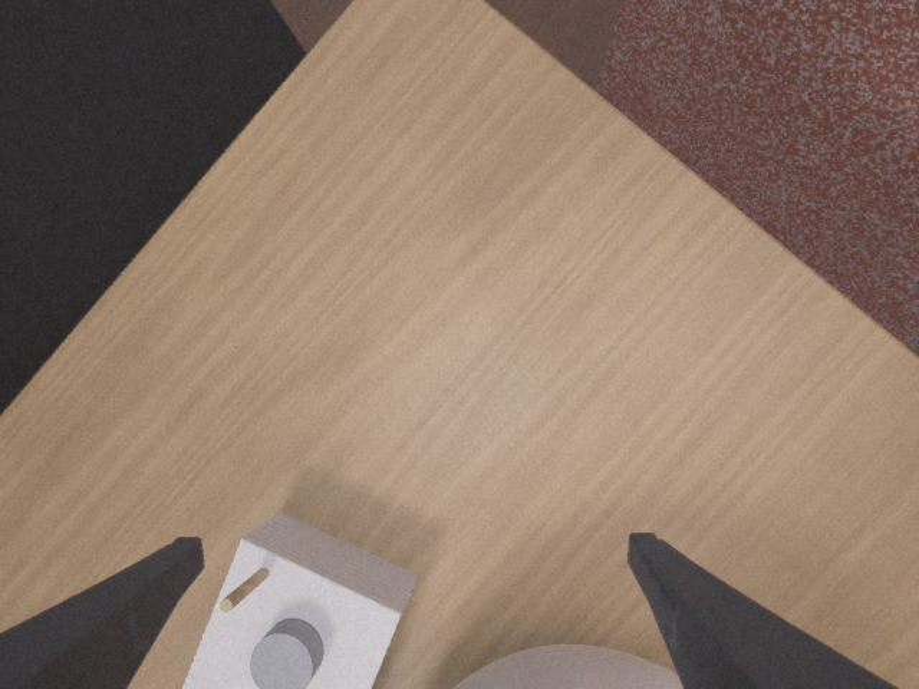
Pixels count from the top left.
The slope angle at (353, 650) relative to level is 0 degrees.
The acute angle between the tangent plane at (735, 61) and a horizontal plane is 90 degrees.
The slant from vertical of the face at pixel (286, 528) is 0 degrees.
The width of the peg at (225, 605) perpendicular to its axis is 0.5 cm.
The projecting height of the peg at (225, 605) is 2.6 cm.
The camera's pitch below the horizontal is 84 degrees.
